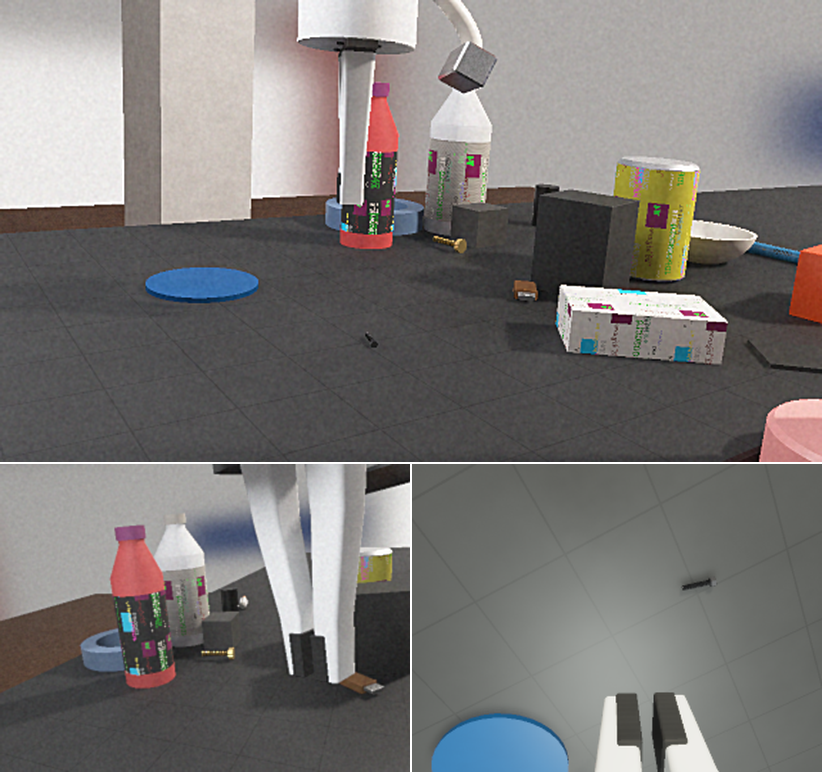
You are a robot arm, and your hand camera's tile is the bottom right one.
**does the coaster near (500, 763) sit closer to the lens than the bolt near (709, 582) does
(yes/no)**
no

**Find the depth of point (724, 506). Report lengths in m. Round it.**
0.17 m from the camera.

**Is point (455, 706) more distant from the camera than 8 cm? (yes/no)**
yes

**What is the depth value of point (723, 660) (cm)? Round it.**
Looks like 20 cm.

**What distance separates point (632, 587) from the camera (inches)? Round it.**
It's about 7 in away.

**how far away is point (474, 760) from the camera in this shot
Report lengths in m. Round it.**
It's 0.21 m away.

